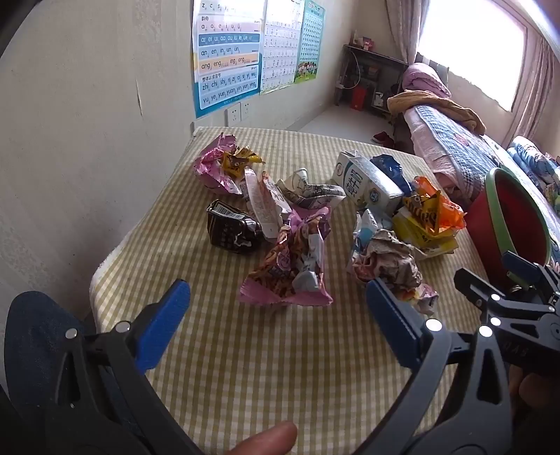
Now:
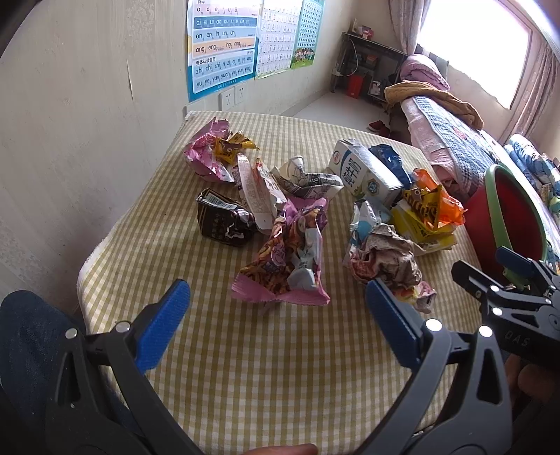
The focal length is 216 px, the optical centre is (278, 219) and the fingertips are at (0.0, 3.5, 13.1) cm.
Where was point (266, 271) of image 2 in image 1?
[272, 276]
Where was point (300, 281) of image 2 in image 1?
[304, 284]
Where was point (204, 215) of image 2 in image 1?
[213, 225]
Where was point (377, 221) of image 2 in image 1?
[377, 228]
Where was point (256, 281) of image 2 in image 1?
[262, 285]
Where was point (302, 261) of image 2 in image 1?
[306, 264]
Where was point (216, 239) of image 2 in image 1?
[225, 248]
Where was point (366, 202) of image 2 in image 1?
[368, 210]
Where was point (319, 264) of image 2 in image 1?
[321, 267]
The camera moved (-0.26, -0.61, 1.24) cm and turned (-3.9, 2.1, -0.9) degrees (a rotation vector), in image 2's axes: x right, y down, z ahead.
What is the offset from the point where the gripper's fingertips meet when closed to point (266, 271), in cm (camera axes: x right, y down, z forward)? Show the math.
In image 1: (272, 276)
Lens distortion: small
Without the rotation = (272, 276) rotated by (3.9, -2.1, 0.9) degrees = (263, 260)
Disparity in y = 260 - 271 = -11 px
Pixels from centre = 260 - 219 = 41 px
Depth = (focal length * move down - pixels from centre * move ahead) / disparity = (216 * (-0.61) - 41 * 1.24) / (-11) = (-131.76 - 50.84) / (-11) = -182.6 / (-11) = 16.6 cm
Right of the camera = (x - centre x) * depth / focal length = (266 - 278) * 16.6 / 216 = -0.9 cm
Down from the camera = (y - centre y) * depth / focal length = (271 - 219) * 16.6 / 216 = 4.0 cm
From the fingertips = (right, down, depth) - fingertips = (-0.9, 4.0, 16.6) - (0.0, 3.5, 13.1) = (-0.9, 0.5, 3.5) cm
Would closing now pinch that exact spot? no
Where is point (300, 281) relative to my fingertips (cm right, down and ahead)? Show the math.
In image 1: (304, 284)
Lens distortion: small
Without the rotation = (304, 284) rotated by (3.9, -2.1, 0.9) degrees = (295, 268)
Disparity in y = 268 - 281 = -13 px
Pixels from centre = 268 - 219 = 49 px
Depth = (focal length * move down - pixels from centre * move ahead) / disparity = (216 * (-0.61) - 49 * 1.24) / (-13) = (-131.76 - 60.76) / (-13) = -192.52 / (-13) = 14.8 cm
Right of the camera ~ 1.6 cm
Down from the camera ~ 4.4 cm
From the fingertips = (right, down, depth) - fingertips = (1.6, 4.4, 14.8) - (0.0, 3.5, 13.1) = (1.6, 0.9, 1.7) cm
Would closing now pinch that exact spot? maybe
